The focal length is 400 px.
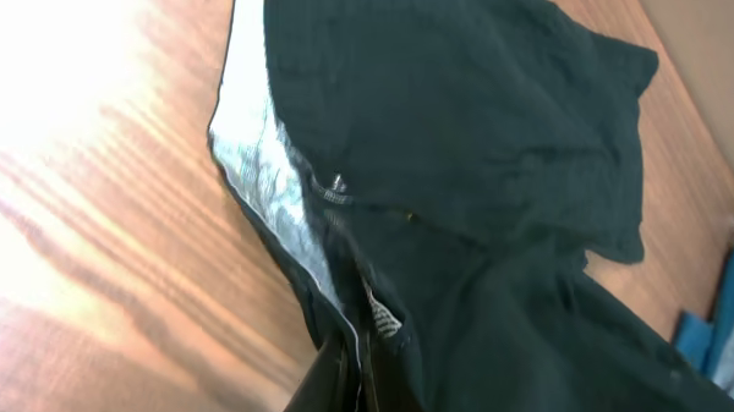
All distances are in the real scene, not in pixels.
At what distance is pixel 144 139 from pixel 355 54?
0.583 ft

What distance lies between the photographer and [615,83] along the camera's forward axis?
0.492 m

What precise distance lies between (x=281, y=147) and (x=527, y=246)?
0.882 ft

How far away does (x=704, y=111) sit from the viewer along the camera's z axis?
0.603 m

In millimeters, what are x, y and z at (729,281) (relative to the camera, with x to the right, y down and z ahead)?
(574, 120, 632)

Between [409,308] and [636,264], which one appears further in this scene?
[636,264]

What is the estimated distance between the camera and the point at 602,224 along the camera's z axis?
478 millimetres

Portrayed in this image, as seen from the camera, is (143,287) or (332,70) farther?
(332,70)

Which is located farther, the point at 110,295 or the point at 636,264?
the point at 636,264

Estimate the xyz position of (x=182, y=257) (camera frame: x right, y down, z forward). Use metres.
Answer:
(-0.129, 0.036, 0.275)

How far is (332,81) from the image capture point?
326mm

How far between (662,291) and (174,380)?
2.055 ft

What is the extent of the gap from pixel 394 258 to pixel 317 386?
0.925ft

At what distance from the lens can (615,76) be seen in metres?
0.494

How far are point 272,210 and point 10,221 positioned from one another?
15.6cm

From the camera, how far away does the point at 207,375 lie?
0.927 ft

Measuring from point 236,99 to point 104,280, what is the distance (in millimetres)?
152

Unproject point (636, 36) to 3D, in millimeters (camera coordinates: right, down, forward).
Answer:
(355, -224, 528)

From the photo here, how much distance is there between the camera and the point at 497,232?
0.394 m

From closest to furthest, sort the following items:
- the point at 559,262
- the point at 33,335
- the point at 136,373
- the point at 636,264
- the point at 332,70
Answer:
the point at 33,335, the point at 136,373, the point at 332,70, the point at 559,262, the point at 636,264

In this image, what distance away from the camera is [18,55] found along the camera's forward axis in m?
0.232

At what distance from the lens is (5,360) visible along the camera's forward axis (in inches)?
9.00

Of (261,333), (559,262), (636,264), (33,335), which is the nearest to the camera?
(33,335)
